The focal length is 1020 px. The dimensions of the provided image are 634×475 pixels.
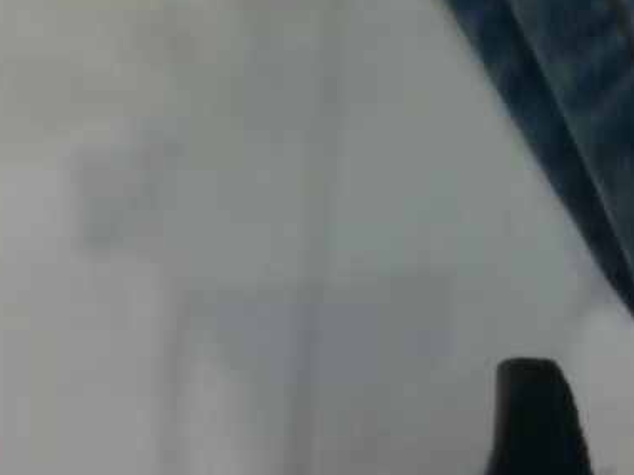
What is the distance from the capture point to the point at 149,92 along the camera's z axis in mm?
193

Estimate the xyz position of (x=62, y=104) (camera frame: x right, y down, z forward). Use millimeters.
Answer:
(-47, -25, 193)

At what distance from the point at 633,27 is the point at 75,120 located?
4.15 inches

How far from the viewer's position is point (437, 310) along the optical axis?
8.49 inches

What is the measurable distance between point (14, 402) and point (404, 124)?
0.100m

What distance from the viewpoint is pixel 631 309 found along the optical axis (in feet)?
0.699

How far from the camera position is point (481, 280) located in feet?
0.699

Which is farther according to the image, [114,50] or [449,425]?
[449,425]

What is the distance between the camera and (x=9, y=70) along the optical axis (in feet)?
0.624

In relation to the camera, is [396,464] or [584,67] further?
[396,464]

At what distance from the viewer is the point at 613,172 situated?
0.199 meters

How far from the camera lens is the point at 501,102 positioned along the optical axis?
0.197 metres

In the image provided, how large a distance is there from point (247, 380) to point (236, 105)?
6.1cm

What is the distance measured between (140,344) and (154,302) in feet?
0.034

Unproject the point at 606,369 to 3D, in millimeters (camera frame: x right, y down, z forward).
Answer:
(64, 29, 224)

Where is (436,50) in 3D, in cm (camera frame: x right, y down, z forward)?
(2.3, -3.6, 19.2)

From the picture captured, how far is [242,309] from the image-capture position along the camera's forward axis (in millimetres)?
213

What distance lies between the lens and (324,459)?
23.0 centimetres

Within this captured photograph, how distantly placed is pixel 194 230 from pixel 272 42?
4.1cm
